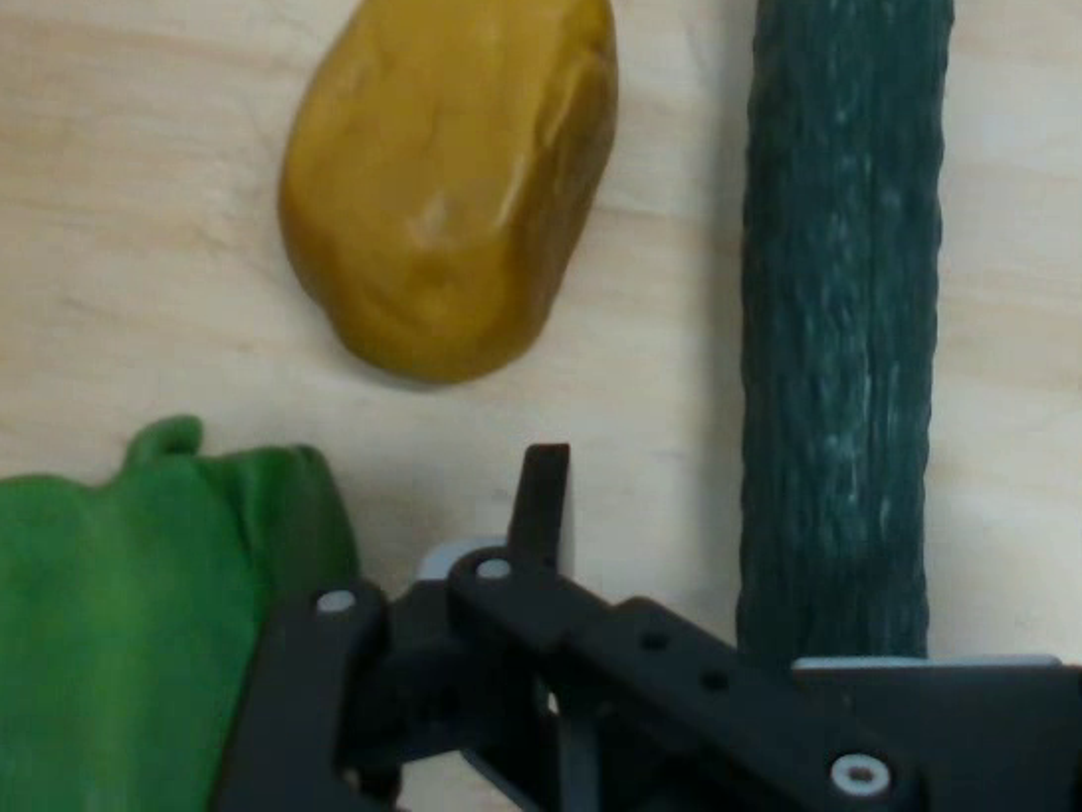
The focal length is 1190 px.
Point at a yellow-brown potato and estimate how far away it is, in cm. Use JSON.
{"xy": [444, 157], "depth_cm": 22.3}
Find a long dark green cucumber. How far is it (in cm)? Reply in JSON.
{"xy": [843, 258], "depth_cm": 22.5}
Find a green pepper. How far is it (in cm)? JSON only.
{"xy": [139, 616], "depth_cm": 19.4}
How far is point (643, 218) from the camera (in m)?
0.27
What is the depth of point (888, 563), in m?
0.22
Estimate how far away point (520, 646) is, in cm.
12.4
